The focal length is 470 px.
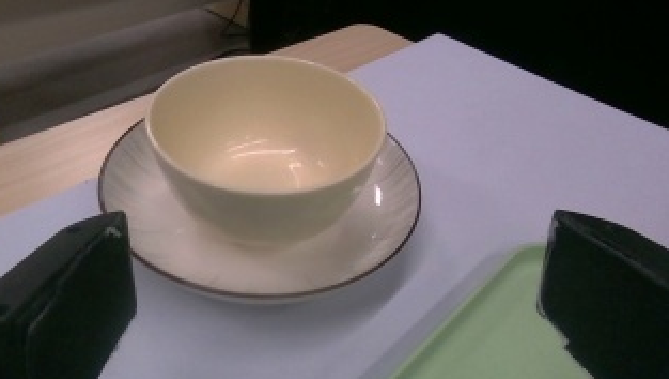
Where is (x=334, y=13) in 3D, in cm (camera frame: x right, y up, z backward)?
(-0.3, 44.2, -118.9)

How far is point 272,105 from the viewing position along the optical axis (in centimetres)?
28.6

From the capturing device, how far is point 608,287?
0.259ft

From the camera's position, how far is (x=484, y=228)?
0.297 m

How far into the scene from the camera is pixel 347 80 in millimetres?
264

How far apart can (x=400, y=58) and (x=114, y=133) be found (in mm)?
271

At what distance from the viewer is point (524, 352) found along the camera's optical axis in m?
0.231

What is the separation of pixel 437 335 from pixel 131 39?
6.477 feet

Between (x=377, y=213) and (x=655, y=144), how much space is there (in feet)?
0.853

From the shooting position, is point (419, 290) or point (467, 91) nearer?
point (419, 290)

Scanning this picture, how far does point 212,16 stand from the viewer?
6.971 ft

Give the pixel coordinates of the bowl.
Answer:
(266, 144)

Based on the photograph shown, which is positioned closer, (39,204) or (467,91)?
(39,204)

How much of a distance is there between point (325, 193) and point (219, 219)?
0.165 feet

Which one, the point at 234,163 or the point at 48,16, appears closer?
the point at 234,163

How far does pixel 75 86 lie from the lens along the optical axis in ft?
5.120

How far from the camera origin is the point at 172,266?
0.742 ft

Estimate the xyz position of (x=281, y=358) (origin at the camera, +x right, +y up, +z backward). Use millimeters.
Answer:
(-25, -79, -213)
